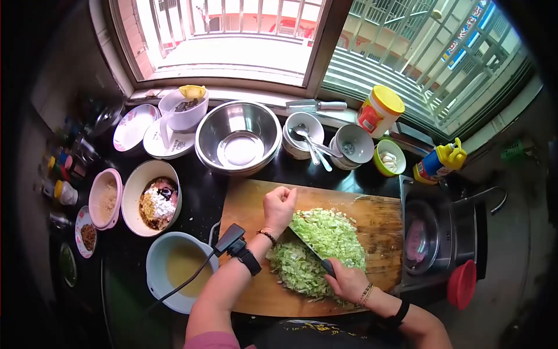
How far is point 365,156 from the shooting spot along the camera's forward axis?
45.9 cm

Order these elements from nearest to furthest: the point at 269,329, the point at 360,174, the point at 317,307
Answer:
the point at 269,329
the point at 317,307
the point at 360,174

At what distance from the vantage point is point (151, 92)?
1.454 ft

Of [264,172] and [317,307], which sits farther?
[264,172]

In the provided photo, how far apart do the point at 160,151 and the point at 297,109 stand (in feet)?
1.337

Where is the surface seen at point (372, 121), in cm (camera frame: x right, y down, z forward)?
(23.9, -17.4, 44.7)

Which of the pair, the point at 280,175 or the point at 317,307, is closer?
the point at 317,307

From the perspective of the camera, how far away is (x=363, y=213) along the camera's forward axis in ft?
1.586

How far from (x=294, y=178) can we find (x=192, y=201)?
1.099 ft

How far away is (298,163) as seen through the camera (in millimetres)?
591

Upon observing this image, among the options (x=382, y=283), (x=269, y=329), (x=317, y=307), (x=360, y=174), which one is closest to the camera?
(x=269, y=329)

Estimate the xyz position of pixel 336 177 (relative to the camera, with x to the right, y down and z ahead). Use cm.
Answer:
(16.5, -1.9, 60.6)

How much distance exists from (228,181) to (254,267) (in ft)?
0.822

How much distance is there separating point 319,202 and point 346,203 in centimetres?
8.2

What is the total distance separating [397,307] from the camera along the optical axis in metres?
0.238

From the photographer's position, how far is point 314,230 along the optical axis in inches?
16.84

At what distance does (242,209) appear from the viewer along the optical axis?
436 mm

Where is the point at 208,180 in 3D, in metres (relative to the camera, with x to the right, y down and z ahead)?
(-0.228, -0.006, 0.470)

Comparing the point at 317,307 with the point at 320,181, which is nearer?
the point at 317,307

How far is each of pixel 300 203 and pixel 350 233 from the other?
0.509ft

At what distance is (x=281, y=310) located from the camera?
14.19 inches

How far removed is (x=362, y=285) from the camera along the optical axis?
0.300 m

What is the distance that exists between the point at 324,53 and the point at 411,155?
59.6 cm
